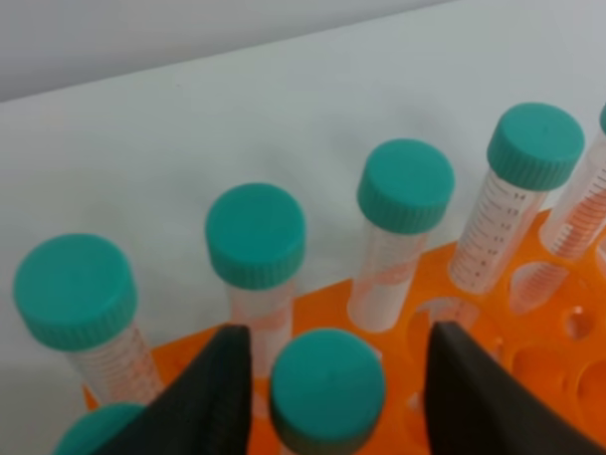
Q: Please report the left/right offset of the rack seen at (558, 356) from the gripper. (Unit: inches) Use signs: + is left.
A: -2.9
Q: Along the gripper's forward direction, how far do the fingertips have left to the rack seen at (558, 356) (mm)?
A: 65
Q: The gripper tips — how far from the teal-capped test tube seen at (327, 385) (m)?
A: 0.022
